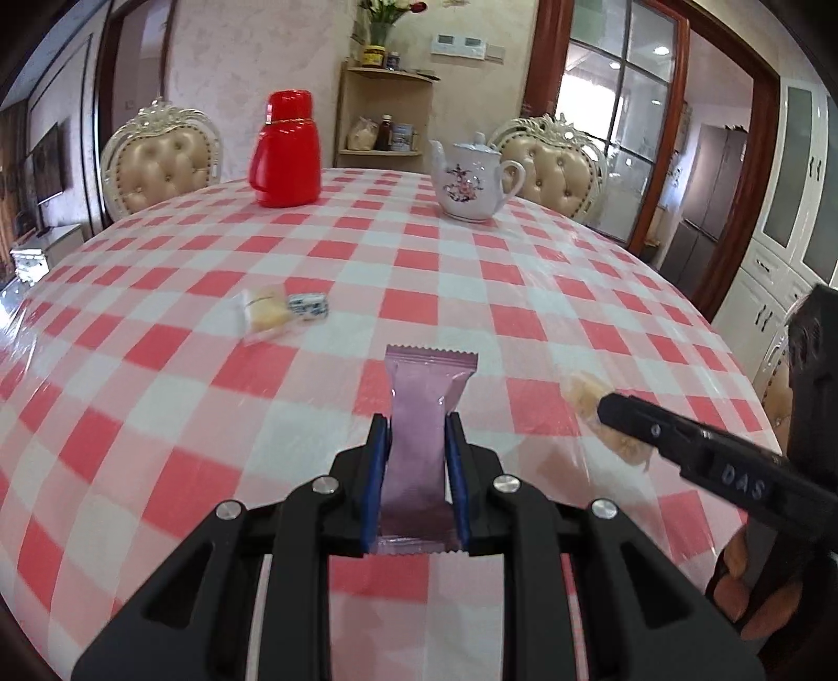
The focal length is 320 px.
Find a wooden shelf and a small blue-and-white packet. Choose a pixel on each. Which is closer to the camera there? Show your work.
Wooden shelf: pixel (384, 94), depth ≈ 108.3 cm
Small blue-and-white packet: pixel (308, 305), depth ≈ 27.1 cm
Depths: 27.1 < 108.3
Closer: small blue-and-white packet
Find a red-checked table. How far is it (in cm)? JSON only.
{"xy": [471, 293], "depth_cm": 35.6}
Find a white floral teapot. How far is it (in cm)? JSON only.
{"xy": [471, 180], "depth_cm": 51.0}
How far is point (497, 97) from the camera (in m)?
1.10
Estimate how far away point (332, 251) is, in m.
0.40
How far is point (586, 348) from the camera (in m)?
0.30
